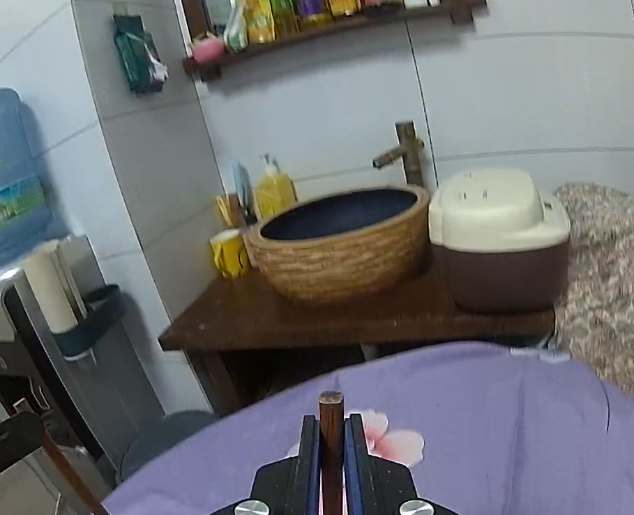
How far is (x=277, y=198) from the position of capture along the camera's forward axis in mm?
1110

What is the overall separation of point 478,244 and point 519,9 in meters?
0.674

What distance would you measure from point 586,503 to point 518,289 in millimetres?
361

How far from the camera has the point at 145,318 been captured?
96.0cm

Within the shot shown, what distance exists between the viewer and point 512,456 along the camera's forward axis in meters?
0.374

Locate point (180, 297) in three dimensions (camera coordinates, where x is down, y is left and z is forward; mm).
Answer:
(90, 324, 985)

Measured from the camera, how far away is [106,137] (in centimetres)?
80.1

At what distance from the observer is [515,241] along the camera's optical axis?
1.861ft

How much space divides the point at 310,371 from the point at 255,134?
2.130 ft

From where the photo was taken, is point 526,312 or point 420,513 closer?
point 420,513

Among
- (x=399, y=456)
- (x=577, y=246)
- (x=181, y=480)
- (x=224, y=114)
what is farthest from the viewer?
(x=224, y=114)

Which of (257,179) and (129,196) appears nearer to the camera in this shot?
(129,196)

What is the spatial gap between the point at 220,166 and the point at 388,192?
0.501 meters

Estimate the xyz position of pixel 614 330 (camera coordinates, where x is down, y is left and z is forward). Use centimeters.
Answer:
(10.2, -48.1, 56.6)

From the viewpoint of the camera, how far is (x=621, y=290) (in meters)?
0.561

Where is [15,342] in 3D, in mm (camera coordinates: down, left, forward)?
(149, 620, 710)

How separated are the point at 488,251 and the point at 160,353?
2.604 feet

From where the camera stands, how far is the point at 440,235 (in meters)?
0.639

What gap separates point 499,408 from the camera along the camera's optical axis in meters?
0.441

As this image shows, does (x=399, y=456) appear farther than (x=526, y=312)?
No

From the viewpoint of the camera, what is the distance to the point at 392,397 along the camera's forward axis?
0.513 metres

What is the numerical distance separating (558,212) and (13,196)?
3.418 ft

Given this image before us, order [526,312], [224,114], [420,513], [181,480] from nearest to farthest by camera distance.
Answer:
1. [420,513]
2. [181,480]
3. [526,312]
4. [224,114]
